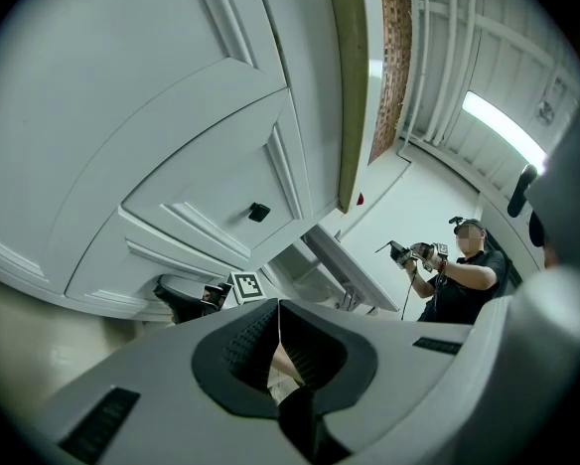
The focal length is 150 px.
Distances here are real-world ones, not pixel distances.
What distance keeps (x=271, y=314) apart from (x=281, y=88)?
0.695 feet

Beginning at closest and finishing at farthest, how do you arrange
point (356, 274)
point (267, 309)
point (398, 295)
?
point (267, 309) < point (356, 274) < point (398, 295)

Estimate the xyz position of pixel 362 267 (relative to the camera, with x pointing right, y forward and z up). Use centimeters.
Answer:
(30.0, 59.1, -14.9)

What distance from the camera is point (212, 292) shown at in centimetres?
23.9

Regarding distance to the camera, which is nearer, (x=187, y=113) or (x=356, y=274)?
(x=187, y=113)

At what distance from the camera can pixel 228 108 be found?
11.2 cm

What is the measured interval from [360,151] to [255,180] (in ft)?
0.634

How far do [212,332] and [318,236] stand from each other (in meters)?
0.720

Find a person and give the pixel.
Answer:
[459,279]

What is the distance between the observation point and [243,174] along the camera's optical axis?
0.179 meters

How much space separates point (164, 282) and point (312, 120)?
0.337 metres

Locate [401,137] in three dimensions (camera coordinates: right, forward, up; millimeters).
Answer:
(1545, 1566, 1270)

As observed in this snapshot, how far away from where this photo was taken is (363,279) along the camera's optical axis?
0.605 m

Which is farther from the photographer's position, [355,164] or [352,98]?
[355,164]

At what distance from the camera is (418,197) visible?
1.256 m

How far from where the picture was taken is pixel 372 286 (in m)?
0.571

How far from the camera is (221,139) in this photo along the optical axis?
0.130 meters

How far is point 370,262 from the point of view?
1.138 metres
